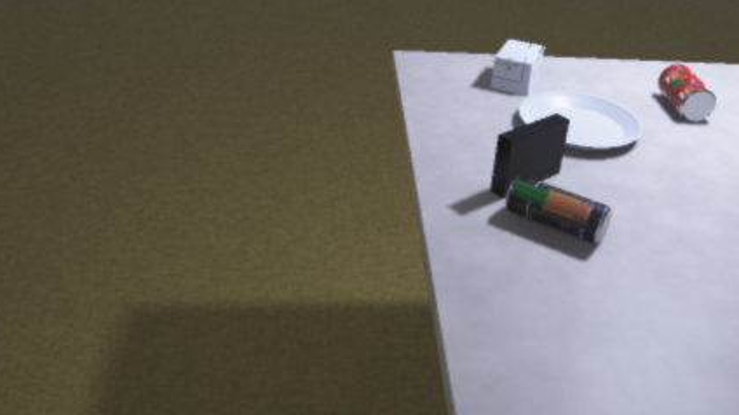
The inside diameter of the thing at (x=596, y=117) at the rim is 0.20 meters.
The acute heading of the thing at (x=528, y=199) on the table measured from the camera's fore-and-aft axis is 57 degrees.
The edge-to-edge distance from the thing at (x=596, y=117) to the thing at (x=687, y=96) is 0.09 meters.
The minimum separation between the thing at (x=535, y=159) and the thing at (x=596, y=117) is 0.06 meters.
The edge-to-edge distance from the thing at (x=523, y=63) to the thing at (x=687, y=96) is 0.22 meters.
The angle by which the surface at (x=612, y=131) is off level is 2 degrees.
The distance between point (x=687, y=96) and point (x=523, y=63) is 0.29 meters.
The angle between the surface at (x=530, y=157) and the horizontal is 90 degrees.
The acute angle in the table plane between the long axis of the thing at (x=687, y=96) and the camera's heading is 2 degrees.
